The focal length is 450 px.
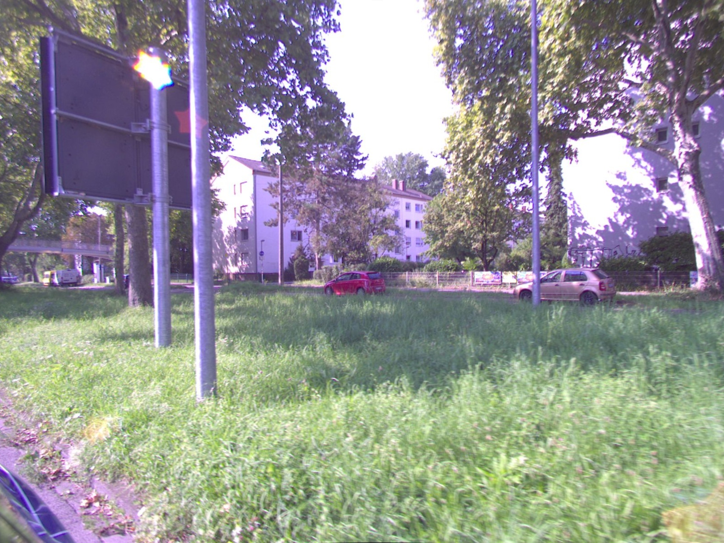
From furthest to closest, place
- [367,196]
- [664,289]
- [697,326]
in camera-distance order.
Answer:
[367,196], [664,289], [697,326]

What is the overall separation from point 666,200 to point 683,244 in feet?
19.2

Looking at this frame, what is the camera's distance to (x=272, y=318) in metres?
9.79

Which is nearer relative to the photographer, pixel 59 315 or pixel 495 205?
pixel 59 315

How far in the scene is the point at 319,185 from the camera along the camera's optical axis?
122 ft

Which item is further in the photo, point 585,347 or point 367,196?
point 367,196

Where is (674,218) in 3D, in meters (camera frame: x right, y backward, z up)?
(17.53, -24.60, 2.90)

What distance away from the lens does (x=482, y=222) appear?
93.3 ft

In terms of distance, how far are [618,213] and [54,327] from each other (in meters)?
28.1

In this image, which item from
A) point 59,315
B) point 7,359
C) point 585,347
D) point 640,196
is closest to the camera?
point 585,347

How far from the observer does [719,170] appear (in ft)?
76.0

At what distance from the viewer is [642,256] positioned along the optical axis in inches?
863

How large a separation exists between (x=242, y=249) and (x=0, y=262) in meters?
27.8

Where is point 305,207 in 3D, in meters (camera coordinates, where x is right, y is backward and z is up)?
(-4.53, -36.58, 5.05)

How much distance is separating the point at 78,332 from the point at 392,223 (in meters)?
30.2

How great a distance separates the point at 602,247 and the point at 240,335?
26043 mm

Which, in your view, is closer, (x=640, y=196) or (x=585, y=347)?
(x=585, y=347)

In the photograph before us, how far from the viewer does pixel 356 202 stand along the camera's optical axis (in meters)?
36.2

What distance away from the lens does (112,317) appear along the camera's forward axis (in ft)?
36.8

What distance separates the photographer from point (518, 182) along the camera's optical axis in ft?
87.5

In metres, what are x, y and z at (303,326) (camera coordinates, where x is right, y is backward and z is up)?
(-1.05, -8.29, -0.97)

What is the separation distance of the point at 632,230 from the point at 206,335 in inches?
1040

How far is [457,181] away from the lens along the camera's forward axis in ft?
75.3
